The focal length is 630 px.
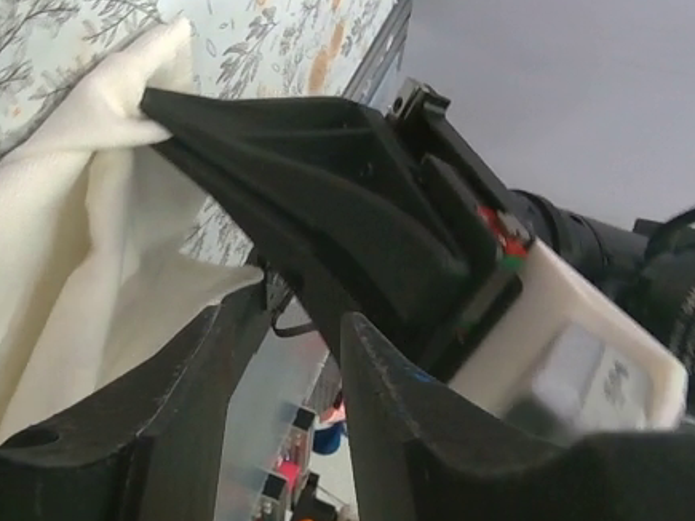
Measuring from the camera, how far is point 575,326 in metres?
0.154

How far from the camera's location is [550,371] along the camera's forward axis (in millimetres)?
144

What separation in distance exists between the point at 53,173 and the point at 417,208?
0.350 feet

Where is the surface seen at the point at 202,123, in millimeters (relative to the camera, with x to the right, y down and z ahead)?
(-47, -44, 199)

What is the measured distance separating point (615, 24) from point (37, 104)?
60.3 cm

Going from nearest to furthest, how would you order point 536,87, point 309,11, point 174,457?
1. point 174,457
2. point 309,11
3. point 536,87

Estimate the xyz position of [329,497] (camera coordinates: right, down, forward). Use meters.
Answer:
(-0.034, 0.440, 1.171)

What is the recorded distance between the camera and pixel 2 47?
0.156 meters

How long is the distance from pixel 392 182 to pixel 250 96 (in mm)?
169

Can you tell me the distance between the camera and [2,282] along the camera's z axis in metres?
0.168

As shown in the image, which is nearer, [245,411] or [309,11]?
[309,11]

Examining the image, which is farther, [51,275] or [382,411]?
[51,275]

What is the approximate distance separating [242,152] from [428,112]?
70mm

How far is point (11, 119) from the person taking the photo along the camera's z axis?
168 mm

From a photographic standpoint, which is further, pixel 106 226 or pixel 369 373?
pixel 106 226

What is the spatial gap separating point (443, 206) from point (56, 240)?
11.7cm

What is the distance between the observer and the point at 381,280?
178 mm

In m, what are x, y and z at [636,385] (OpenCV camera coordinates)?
(0.065, 0.028, 0.147)

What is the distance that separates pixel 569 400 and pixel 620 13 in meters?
0.592

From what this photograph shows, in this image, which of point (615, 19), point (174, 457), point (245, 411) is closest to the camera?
point (174, 457)

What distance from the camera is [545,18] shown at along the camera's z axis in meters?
0.650

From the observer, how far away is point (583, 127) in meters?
0.724

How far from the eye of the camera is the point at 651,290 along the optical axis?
8.15 inches
